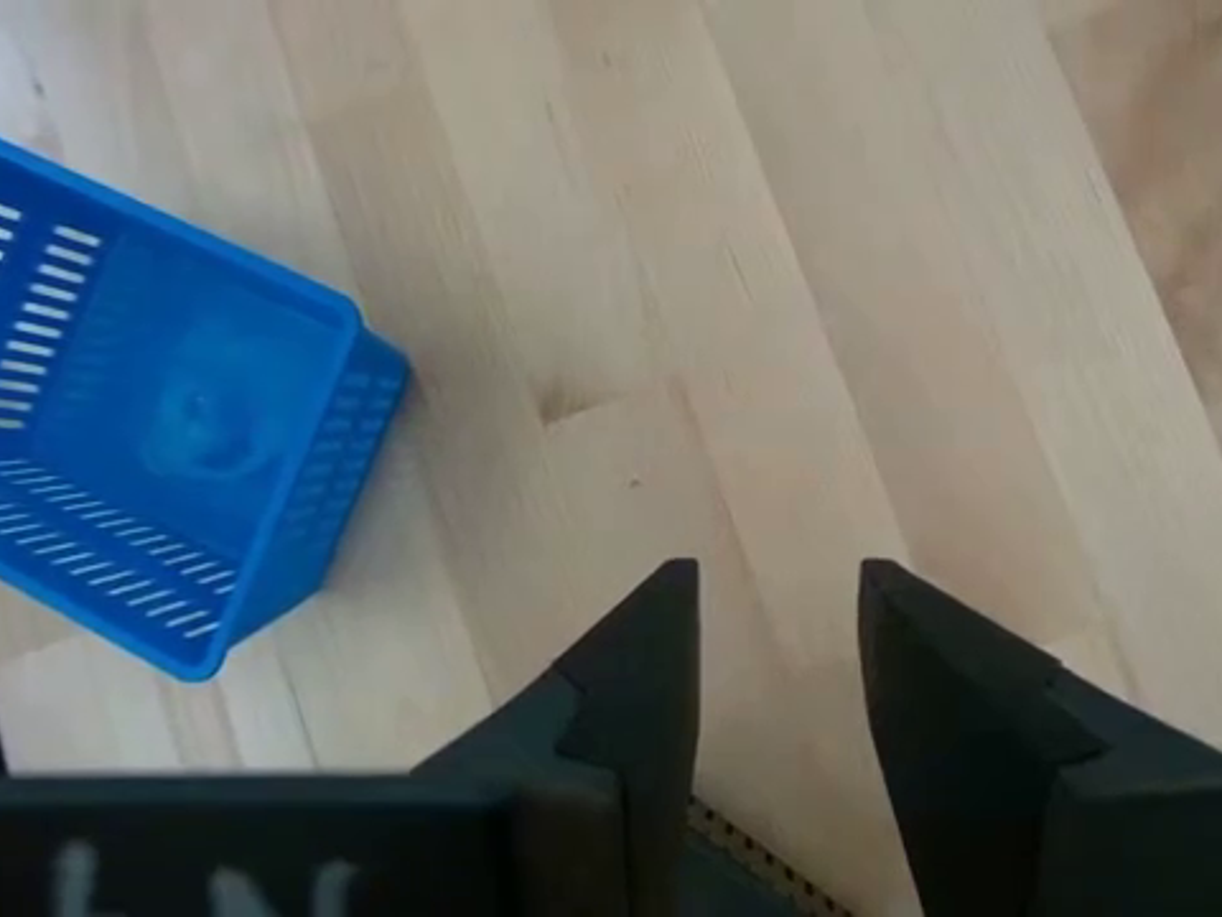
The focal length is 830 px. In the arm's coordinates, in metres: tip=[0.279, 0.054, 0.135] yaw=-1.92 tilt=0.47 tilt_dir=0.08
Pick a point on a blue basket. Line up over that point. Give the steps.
Blue basket: at (151, 390)
Where the gripper would land: (847, 553)
Gap right in the image ~ -0.245 m
Gap up in the image ~ 0.054 m
Image right, in the arm's axes = (cos(yaw), sin(yaw)) = (cos(-1.92), sin(-1.92)) = (-0.342, -0.940)
Image up, in the arm's axes = (-sin(yaw), cos(yaw)) = (0.940, -0.342)
Move = gap right * image right + gap up * image up = -0.245 * (-0.342, -0.940) + 0.054 * (0.940, -0.342) = (0.135, 0.212) m
Target = tip + move = (0.279, 0.054) + (0.135, 0.212) = (0.414, 0.266) m
Length of the move = sqrt(0.135**2 + 0.212**2) = 0.251 m
Lined up already (within 0.02 m)? 0.251 >= 0.02, so no
